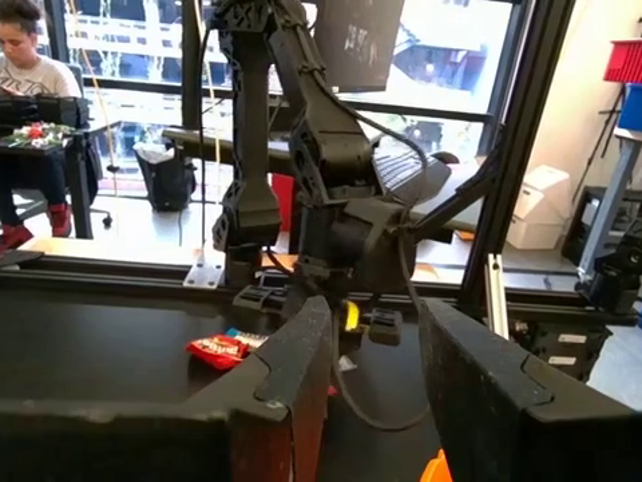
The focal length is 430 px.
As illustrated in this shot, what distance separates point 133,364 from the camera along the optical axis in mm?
500

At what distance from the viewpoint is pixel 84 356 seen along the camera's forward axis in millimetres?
504

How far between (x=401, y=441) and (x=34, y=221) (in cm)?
279.3

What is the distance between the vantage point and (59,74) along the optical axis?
2138 mm

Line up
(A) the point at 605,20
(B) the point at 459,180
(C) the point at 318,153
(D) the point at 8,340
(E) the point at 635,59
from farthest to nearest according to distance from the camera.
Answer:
(A) the point at 605,20 → (E) the point at 635,59 → (B) the point at 459,180 → (D) the point at 8,340 → (C) the point at 318,153

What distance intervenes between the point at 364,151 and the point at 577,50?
3.068 m

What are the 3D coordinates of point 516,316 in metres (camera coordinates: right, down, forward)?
(0.310, 0.120, 0.681)

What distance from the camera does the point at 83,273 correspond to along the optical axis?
2.141 ft

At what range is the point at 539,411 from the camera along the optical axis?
2.15 inches

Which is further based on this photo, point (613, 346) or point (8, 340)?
point (613, 346)

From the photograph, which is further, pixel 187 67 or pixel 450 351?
pixel 187 67

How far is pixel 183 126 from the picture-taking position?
3.579 feet

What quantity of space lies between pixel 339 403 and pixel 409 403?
0.081 metres

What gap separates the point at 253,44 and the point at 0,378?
473mm

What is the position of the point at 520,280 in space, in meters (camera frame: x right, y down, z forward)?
(1.224, 0.242, 2.638)

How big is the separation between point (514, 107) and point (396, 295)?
0.310 meters

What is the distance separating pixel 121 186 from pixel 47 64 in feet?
3.721

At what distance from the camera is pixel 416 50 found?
310.3cm

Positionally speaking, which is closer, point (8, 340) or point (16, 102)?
point (8, 340)

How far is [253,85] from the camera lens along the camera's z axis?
547mm

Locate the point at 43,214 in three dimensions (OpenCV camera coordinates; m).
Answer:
(-1.662, -0.156, 2.576)

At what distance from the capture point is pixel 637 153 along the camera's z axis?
222.7 centimetres

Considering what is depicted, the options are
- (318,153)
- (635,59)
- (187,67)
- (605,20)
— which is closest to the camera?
(318,153)
